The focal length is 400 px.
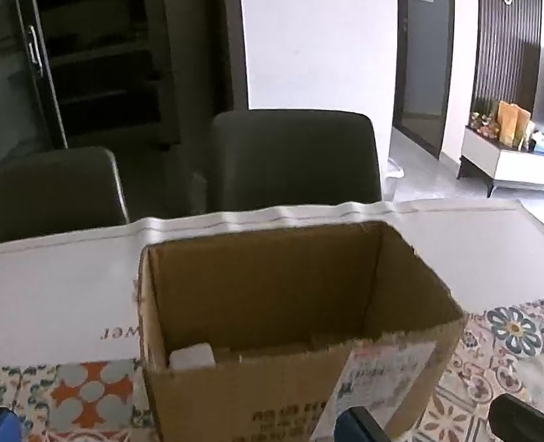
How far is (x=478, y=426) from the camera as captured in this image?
35.3 centimetres

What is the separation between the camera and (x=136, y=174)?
8.059ft

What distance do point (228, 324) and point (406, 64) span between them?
3.80 meters

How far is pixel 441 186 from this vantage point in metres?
2.64

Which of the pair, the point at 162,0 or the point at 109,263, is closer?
the point at 109,263

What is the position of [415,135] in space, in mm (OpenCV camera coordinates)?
(1320, -803, 3454)

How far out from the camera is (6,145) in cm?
137.6

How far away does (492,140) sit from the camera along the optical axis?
236.3cm

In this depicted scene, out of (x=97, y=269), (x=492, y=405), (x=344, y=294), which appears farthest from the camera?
(x=97, y=269)

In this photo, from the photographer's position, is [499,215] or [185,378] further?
[499,215]

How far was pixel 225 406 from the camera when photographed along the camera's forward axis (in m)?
0.24

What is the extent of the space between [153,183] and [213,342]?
2064 millimetres

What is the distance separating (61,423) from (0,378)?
11.4 cm

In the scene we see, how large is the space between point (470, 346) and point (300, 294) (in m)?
0.25

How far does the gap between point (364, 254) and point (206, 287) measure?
0.520ft

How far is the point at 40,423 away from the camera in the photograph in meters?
0.32

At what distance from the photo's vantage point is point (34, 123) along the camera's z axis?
4.483 feet

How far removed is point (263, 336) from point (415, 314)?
0.16 m

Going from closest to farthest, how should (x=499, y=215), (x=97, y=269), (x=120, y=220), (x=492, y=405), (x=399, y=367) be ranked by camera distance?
1. (x=492, y=405)
2. (x=399, y=367)
3. (x=97, y=269)
4. (x=120, y=220)
5. (x=499, y=215)

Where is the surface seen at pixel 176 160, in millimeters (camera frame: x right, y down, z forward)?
(-405, -268, 1719)

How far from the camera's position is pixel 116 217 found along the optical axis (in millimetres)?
678

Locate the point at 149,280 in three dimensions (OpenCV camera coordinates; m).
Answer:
(-0.103, 0.049, 0.326)

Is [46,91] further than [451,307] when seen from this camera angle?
Yes
